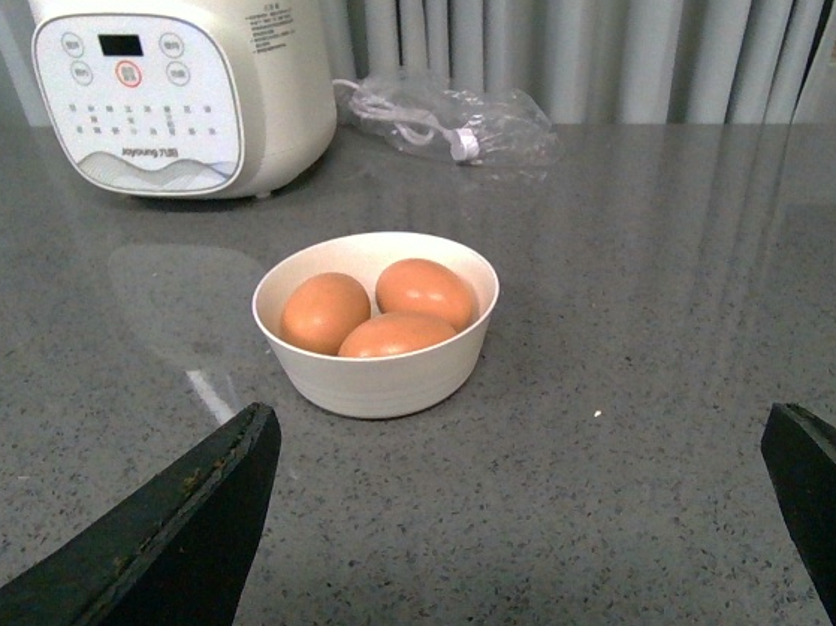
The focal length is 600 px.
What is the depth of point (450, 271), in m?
0.318
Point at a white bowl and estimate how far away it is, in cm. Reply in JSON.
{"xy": [386, 387], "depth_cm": 25.3}
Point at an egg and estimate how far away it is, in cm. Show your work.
Pixel: (412, 286)
Opposite edges: (379, 279), (473, 303)
Apparent size = √((473 - 379)² + (303 - 279)²) = 97 px
Physical size ≈ 5.1 cm
Distance = focal length · physical size / apparent size = 600 · 5.1 / 97 = 31.5 cm
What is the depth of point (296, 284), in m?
0.308
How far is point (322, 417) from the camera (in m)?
0.279
